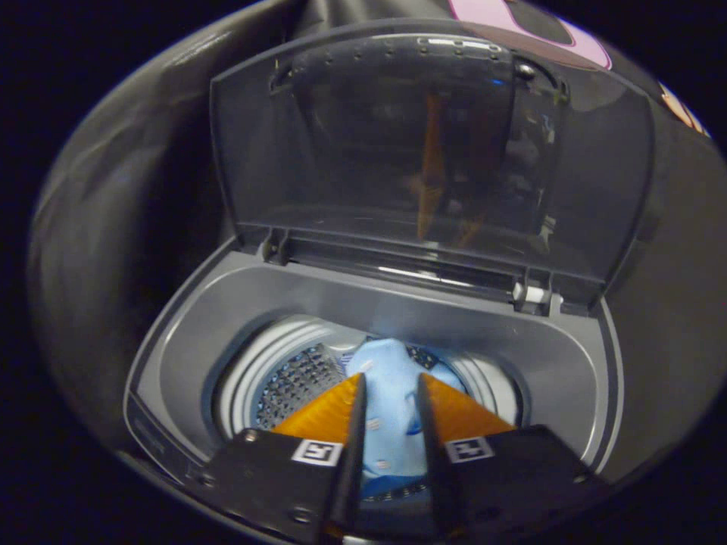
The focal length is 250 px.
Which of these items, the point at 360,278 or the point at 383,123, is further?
the point at 360,278

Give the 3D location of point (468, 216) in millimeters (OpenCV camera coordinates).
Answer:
(70, -45, 154)

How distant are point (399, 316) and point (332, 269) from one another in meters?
0.072

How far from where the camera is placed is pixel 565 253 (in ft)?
0.446

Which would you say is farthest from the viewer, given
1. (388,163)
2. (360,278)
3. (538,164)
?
(360,278)

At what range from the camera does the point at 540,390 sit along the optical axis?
0.138 metres

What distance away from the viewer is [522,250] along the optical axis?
152 millimetres

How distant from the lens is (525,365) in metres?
0.158

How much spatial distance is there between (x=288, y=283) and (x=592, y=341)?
0.257 meters

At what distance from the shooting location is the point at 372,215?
0.180 m

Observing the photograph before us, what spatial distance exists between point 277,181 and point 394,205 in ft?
0.333

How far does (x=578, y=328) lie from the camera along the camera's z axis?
0.413 ft

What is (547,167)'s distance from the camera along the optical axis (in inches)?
4.28

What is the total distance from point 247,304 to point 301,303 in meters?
0.055

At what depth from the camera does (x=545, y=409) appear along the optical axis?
12.3 centimetres

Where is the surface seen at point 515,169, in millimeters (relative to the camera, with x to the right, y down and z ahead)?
(91, -75, 120)

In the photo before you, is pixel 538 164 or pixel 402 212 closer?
pixel 538 164

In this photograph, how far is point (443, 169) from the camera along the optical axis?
5.51 inches

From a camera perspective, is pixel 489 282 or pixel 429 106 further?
pixel 489 282

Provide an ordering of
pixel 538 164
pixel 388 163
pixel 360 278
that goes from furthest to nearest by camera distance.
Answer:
pixel 360 278 > pixel 388 163 > pixel 538 164

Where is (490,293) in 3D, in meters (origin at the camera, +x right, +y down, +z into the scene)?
(0.098, 0.018, 0.175)

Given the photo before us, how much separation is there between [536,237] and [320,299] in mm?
184

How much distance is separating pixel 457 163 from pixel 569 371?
183 millimetres
